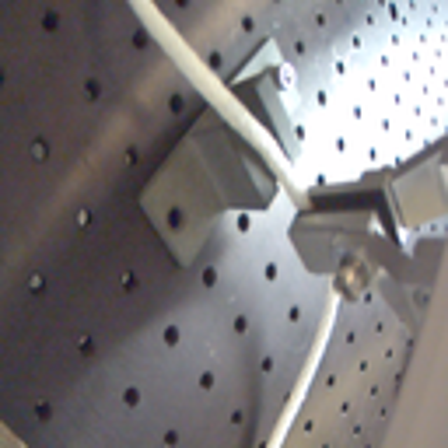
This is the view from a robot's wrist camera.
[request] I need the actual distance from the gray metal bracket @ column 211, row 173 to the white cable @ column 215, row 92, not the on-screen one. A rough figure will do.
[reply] Approx. 36 millimetres.
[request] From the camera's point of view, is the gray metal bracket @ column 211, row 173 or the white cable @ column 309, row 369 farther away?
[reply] The white cable.
